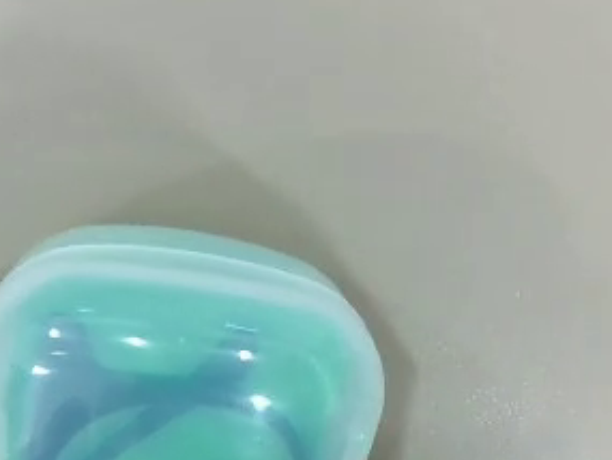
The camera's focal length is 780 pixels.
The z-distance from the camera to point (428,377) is 14 centimetres.
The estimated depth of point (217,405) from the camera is 11 centimetres.
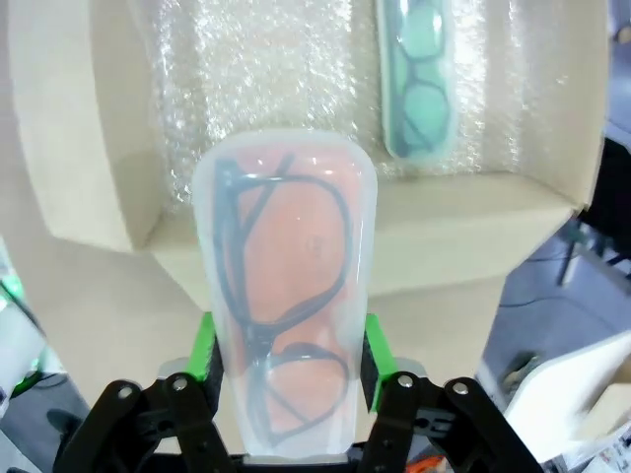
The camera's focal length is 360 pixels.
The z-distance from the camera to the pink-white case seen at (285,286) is 11 centimetres.
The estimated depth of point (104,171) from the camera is 19 centimetres.
